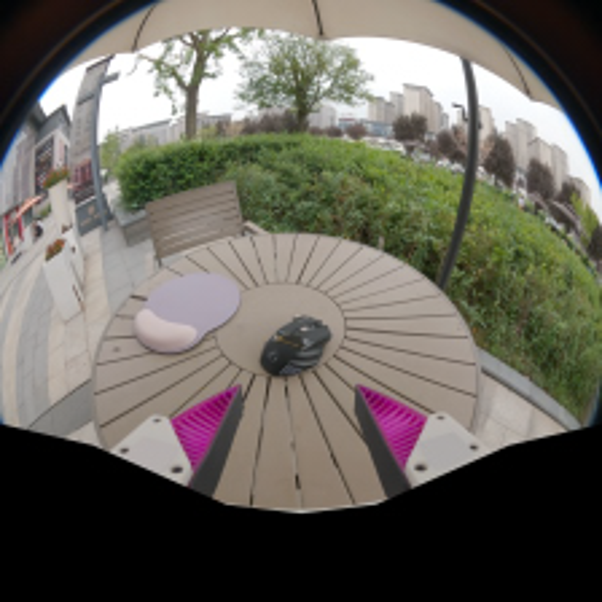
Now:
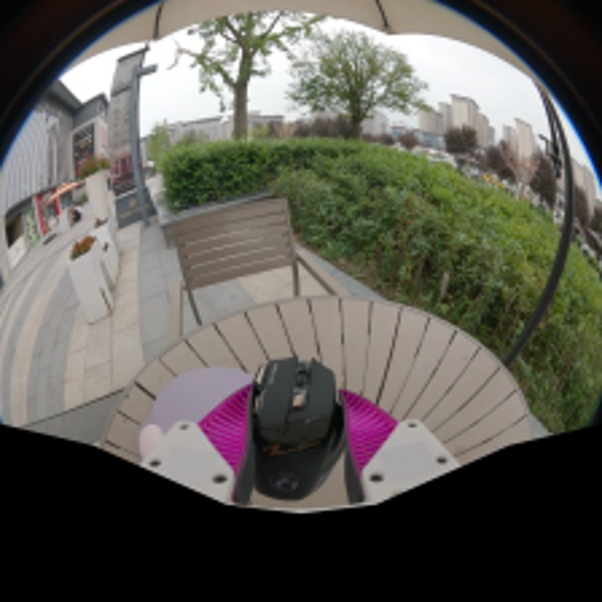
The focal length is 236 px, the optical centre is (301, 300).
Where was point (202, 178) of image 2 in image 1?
[157, 178]
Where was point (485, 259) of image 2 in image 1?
[414, 220]
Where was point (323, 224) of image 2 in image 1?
[269, 209]
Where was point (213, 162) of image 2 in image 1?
[167, 162]
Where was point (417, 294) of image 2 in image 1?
hidden
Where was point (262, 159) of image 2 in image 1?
[211, 157]
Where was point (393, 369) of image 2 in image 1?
[311, 264]
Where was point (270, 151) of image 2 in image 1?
[218, 149]
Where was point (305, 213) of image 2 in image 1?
[251, 202]
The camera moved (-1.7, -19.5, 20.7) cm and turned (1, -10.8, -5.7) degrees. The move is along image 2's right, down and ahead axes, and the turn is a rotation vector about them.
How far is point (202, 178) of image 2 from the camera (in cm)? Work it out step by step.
Match in image 1: (157, 178)
Lens distortion: too large to triangulate
Depth: about 260.8 cm
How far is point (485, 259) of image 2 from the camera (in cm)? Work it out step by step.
Match in image 1: (414, 220)
Lens distortion: too large to triangulate
Depth: about 111.3 cm
